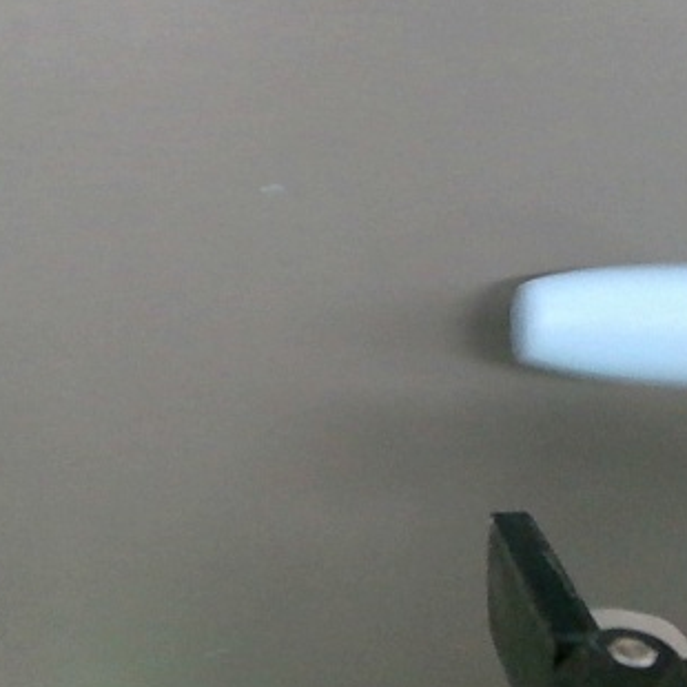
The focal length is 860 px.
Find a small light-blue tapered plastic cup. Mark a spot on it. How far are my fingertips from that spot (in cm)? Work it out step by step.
Where the fingertips would meet: at (241, 571), depth ≈ 16.4 cm
Small light-blue tapered plastic cup: at (639, 324), depth ≈ 52.2 cm
Forward = object depth − fingertip depth = 52.2 − 16.4 = 35.8 cm
Right of the fingertips ≈ 22.0 cm
Down from the fingertips ≈ -1.5 cm
Straight-line distance = √(forward² + right² + down²) = √(35.8² + 22.0² + (-1.5)²) = 42.0 cm
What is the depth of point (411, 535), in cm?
62.1
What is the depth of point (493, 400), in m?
0.603
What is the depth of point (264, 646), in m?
0.635
